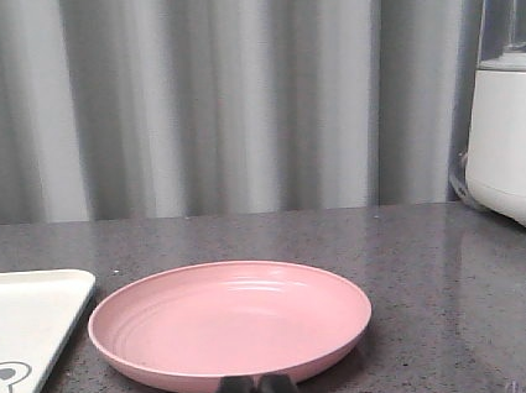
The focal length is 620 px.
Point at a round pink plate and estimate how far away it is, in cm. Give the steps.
Location: (181, 329)
Opposite edges: (97, 346), (368, 304)
Size in pixels = √((368 - 97)² + (346 - 304)²) = 274 px
Actual size ≈ 18.4 cm
Distance = focal length · actual size / size in pixels = 620 · 18.4 / 274 = 41.6 cm
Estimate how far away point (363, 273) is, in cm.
56.1
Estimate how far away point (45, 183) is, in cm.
79.6
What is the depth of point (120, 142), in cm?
78.9
